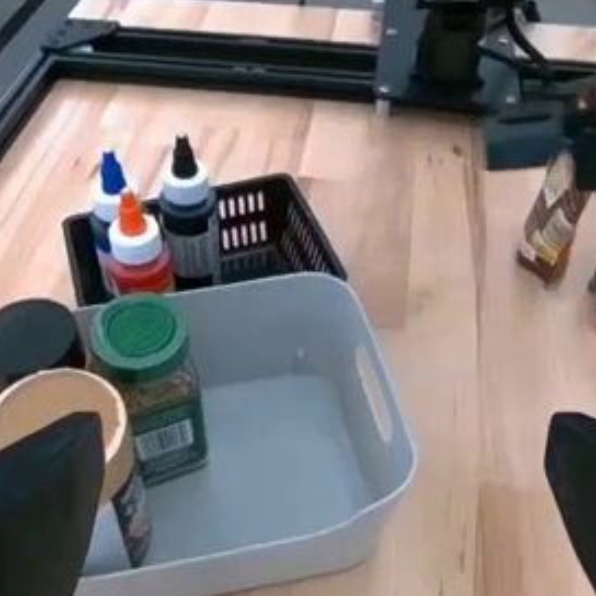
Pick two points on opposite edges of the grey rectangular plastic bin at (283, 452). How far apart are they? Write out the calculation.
True size ≈ 15.2 cm
Opposite edges: (194, 292), (255, 586)
Size in pixels = √((255 - 194)² + (586 - 292)²) = 300 px
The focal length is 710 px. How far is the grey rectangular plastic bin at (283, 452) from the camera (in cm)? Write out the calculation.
Depth = focal length · true size / size in pixels = 710 · 15.2 / 300 = 36.0 cm
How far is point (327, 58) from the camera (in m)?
0.668
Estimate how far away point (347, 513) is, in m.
0.374
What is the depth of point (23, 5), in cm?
262.7
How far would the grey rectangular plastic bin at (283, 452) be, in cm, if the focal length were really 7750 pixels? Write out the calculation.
Depth = focal length · true size / size in pixels = 7750 · 15.2 / 300 = 392.7 cm
